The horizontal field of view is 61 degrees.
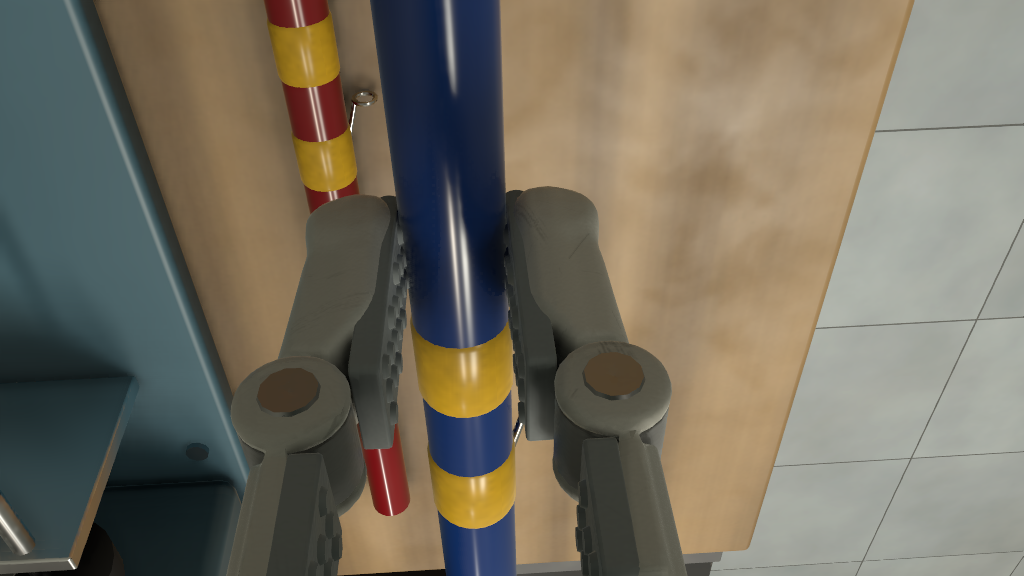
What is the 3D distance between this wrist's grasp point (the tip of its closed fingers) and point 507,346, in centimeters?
1.9

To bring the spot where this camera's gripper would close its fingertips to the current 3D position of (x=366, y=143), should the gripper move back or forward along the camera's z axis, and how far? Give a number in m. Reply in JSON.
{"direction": "forward", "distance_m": 0.128}

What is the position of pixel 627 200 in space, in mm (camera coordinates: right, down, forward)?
(35, -27, 267)

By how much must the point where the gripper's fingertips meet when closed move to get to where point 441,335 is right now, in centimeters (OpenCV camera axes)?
(-0.3, 0.7, 0.8)

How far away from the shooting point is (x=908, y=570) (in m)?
2.032

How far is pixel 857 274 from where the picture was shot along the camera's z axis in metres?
1.389

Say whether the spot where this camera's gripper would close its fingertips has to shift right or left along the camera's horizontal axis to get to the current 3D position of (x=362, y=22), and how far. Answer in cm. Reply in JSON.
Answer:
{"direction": "left", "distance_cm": 3.1}

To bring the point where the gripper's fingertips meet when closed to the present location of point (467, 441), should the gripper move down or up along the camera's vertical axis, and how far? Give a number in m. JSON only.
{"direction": "down", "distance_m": 0.026}

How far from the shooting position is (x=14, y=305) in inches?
10.44

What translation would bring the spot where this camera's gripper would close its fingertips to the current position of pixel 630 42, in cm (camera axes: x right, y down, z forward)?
(3.9, -6.5, 11.2)

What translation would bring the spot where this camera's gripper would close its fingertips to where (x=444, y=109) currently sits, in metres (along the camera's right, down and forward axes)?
(0.000, -0.020, -0.018)

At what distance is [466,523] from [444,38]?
95 millimetres

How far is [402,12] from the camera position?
0.095m

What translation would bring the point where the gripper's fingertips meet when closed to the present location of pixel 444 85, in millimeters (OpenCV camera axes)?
(0, -23, -20)

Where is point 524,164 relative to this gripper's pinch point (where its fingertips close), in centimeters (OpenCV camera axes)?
(1.1, -3.6, 13.6)

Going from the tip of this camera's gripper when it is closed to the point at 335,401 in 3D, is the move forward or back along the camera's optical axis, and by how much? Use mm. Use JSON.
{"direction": "back", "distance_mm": 26}

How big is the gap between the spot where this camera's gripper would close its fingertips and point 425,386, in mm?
25

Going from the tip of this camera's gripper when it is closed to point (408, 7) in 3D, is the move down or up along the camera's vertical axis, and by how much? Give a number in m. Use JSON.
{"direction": "up", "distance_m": 0.030}
